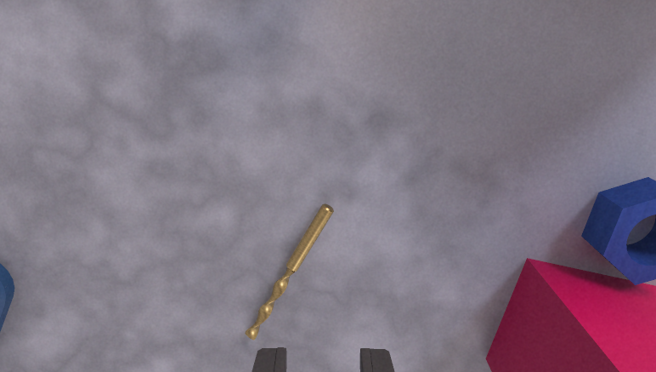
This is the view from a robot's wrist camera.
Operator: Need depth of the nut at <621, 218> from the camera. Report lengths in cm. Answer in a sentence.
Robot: The camera is separated from the nut at <621, 218> by 14.7 centimetres.
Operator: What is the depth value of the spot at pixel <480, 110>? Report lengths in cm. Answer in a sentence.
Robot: The camera sees the spot at pixel <480, 110> at a depth of 15.0 centimetres.
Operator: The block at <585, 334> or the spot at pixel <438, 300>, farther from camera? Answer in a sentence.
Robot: Of the block at <585, 334> and the spot at pixel <438, 300>, the one with the larger depth is the spot at pixel <438, 300>.
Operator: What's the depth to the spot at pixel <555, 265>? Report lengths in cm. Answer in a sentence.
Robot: The z-distance from the camera to the spot at pixel <555, 265> is 16.6 centimetres.
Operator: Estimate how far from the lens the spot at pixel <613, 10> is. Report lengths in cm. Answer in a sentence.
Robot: Judging by eye, the spot at pixel <613, 10> is 14.2 centimetres from the camera.
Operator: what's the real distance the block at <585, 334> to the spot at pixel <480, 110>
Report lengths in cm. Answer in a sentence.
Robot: The Euclidean distance from the block at <585, 334> to the spot at pixel <480, 110> measures 6.5 centimetres.
